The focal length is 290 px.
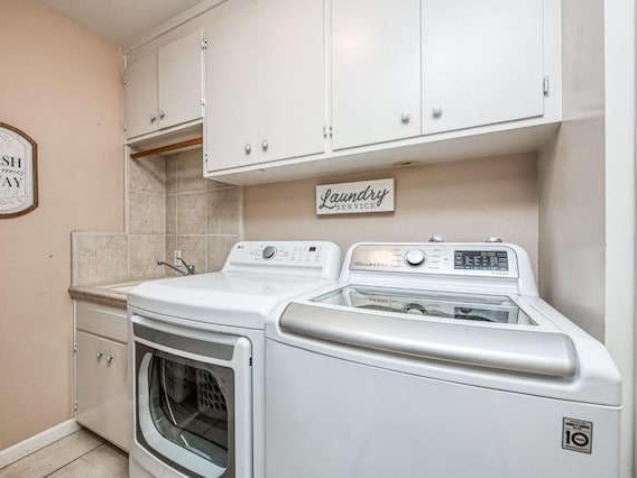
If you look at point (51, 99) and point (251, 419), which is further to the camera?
point (51, 99)

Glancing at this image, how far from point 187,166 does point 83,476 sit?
187 cm

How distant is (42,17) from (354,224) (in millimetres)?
2120

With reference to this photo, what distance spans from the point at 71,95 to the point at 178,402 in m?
1.87

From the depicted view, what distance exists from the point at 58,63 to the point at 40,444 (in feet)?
7.11

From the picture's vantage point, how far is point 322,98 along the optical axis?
124 cm

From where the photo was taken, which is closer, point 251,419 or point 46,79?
point 251,419

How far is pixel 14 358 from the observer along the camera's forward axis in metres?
1.41

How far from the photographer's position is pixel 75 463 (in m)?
1.39

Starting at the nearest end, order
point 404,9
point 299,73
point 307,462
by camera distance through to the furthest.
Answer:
point 307,462 → point 404,9 → point 299,73

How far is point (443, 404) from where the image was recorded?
581mm

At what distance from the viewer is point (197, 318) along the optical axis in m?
0.87

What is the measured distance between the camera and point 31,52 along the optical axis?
1.49 metres

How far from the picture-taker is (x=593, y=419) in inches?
19.4

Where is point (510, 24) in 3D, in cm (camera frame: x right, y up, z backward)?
(61, 68, -94)

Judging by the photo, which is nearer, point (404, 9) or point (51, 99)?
point (404, 9)

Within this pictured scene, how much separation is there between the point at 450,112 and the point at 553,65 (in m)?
0.29

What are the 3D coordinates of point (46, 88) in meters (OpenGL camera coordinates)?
(-1.56, 0.87, -1.55)

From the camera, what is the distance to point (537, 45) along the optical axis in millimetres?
919

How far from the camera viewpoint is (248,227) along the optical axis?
1.86 m

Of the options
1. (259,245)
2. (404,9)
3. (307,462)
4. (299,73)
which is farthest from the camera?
(259,245)

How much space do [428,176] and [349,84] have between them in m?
0.57

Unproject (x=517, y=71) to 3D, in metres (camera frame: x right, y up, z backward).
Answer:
(0.63, 0.53, -0.94)
